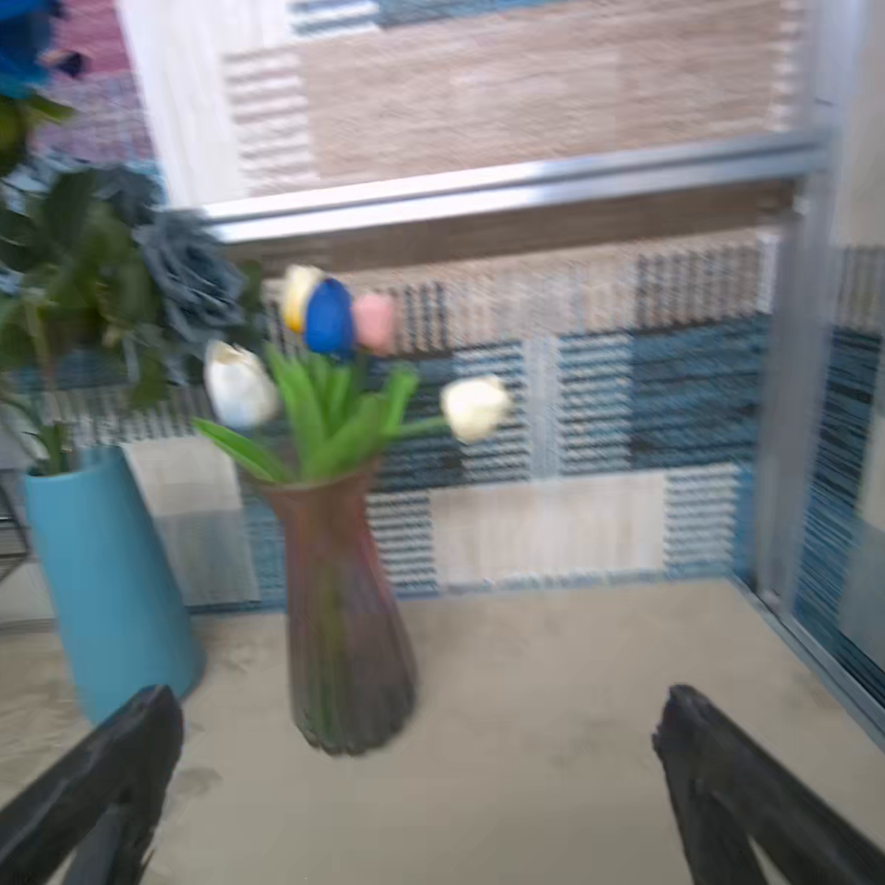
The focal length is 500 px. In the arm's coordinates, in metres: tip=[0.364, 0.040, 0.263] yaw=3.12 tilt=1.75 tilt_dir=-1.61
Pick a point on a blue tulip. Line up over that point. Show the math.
Blue tulip: pixel (330, 302)
Spot straight below the gripper: below the image
Gap right in the image ~ -0.042 m
Gap up in the image ~ 0.229 m
Image right, in the arm's axes = (cos(yaw), sin(yaw)) = (cos(3.12), sin(3.12)) = (-1.000, 0.022)
Image up, in the arm's axes = (-sin(yaw), cos(yaw)) = (-0.022, -1.000)
Move = gap right * image right + gap up * image up = -0.042 * (-1.000, 0.022) + 0.229 * (-0.022, -1.000) = (0.037, -0.230) m
Goal = tip + move = (0.364, 0.040) + (0.037, -0.230) = (0.401, -0.190) m
Distance to move = sqrt(0.037**2 + (-0.230)**2) = 0.233 m
Already lined up (within 0.02 m)? 0.233 >= 0.02, so no
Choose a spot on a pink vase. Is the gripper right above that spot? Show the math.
Pink vase: pixel (349, 650)
Spot straight below the gripper: below the image
Gap right in the image ~ -0.065 m
Gap up in the image ~ 0.228 m
Image right, in the arm's axes = (cos(yaw), sin(yaw)) = (cos(3.12), sin(3.12)) = (-1.000, 0.022)
Image up, in the arm's axes = (-sin(yaw), cos(yaw)) = (-0.022, -1.000)
Move = gap right * image right + gap up * image up = -0.065 * (-1.000, 0.022) + 0.228 * (-0.022, -1.000) = (0.060, -0.229) m
Goal = tip + move = (0.364, 0.040) + (0.060, -0.229) = (0.424, -0.189) m
Distance to move = sqrt(0.060**2 + (-0.229)**2) = 0.237 m
Lined up (within 0.02 m)? 0.237 >= 0.02, so no
